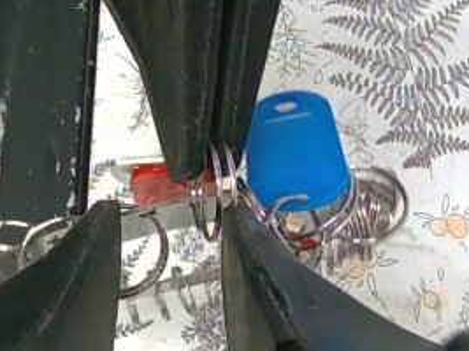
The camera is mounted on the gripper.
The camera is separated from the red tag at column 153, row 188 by sixteen centimetres.
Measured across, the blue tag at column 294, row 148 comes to two centimetres.
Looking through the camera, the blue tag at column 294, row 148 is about fifteen centimetres away.
